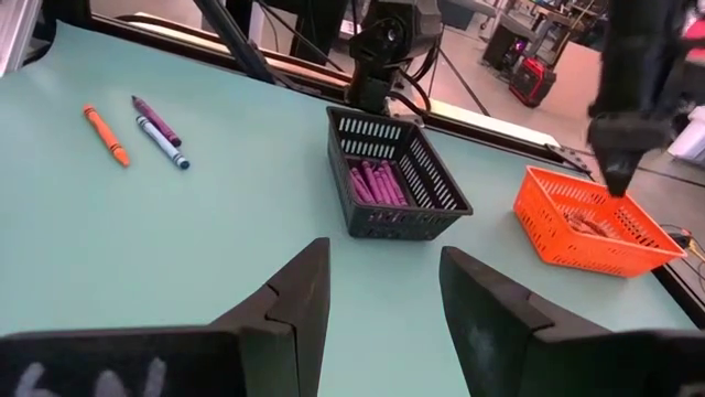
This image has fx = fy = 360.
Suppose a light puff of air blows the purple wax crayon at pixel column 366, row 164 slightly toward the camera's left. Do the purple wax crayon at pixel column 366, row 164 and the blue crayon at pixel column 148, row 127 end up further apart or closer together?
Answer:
Closer together
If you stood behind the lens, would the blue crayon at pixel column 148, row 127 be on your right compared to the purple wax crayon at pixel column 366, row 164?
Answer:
No
